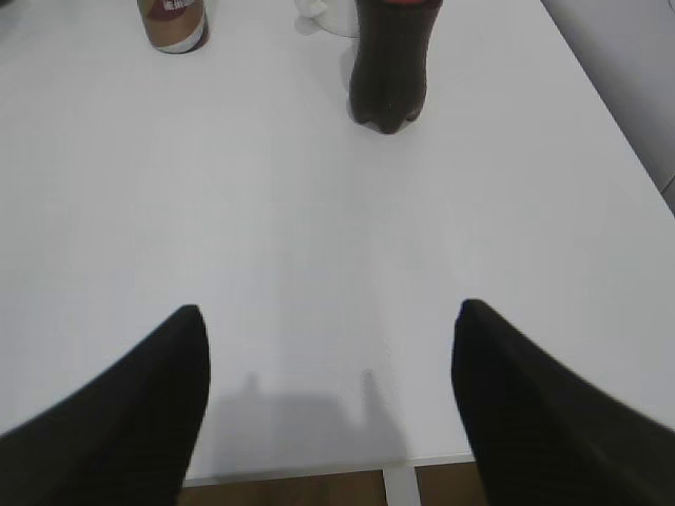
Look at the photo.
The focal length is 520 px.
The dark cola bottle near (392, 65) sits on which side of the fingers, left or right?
right
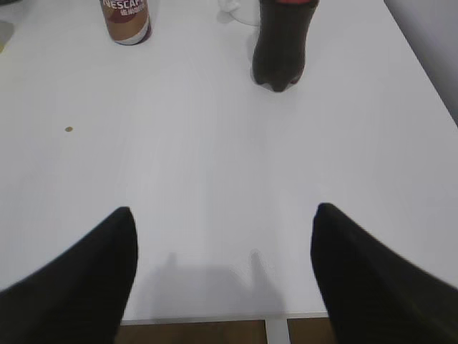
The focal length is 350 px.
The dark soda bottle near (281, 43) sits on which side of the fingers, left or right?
right
